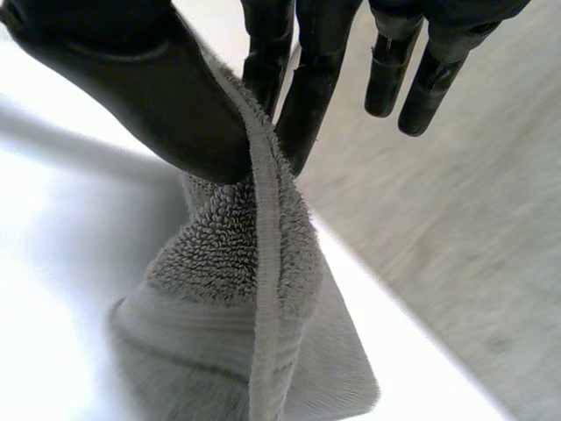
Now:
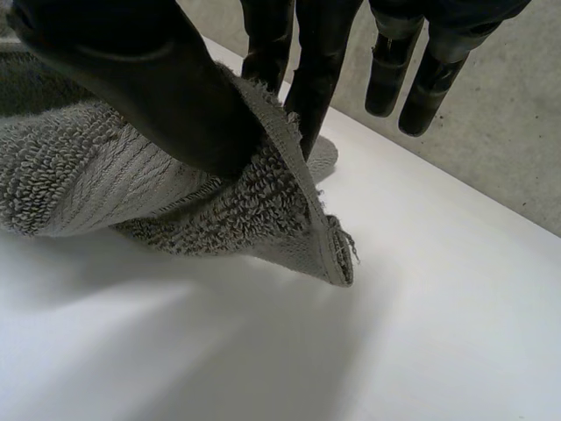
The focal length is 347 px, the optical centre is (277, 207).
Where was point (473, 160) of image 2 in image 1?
[539, 408]
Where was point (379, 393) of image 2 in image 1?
out of view
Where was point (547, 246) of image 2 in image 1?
out of view
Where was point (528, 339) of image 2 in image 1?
out of view
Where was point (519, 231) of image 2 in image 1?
out of view
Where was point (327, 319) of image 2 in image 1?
out of view
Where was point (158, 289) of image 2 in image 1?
out of view
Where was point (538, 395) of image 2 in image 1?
out of view
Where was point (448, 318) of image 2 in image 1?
out of view
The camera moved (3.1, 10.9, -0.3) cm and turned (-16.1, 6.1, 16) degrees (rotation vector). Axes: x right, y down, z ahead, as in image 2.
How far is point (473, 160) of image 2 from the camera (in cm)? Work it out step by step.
Same point in image 1: (539, 408)
Lens distortion: small
Without the rotation = (539, 408) rotated by (16.1, -6.1, -16) degrees = (493, 225)
Parallax in y = 225 - 160 = 65 px
Pixels from centre = 225 - 207 = 18 px
Depth = (focal length * move down - pixels from centre * move ahead) / parallax = (347 * 10.9 - 18 * (-0.3)) / 65 = (3782.3 - (-5.4)) / 65 = 3787.7 / 65 = 58.3 cm
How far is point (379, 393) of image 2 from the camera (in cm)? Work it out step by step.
Same point in image 1: out of view, so can't triangulate
Depth by eye ≈ 25.6 cm
